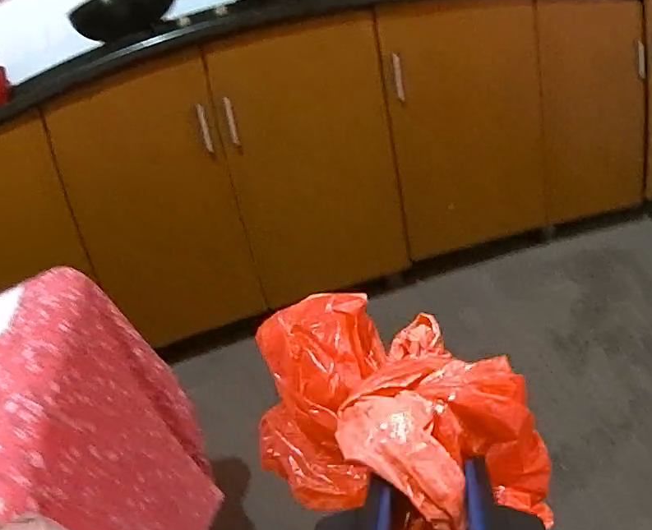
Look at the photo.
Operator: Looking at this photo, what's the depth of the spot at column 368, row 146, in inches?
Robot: Approximately 45.3 in.
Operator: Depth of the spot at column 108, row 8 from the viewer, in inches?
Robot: Approximately 41.0 in.
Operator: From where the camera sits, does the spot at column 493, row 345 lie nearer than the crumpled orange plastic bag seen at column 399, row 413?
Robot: No.
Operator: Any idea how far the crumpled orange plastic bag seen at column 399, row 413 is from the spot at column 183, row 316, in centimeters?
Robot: Approximately 116.5 cm.
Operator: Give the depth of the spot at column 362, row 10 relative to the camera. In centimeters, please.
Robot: Approximately 102.6 cm.
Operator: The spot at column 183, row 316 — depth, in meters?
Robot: Approximately 1.210 m.
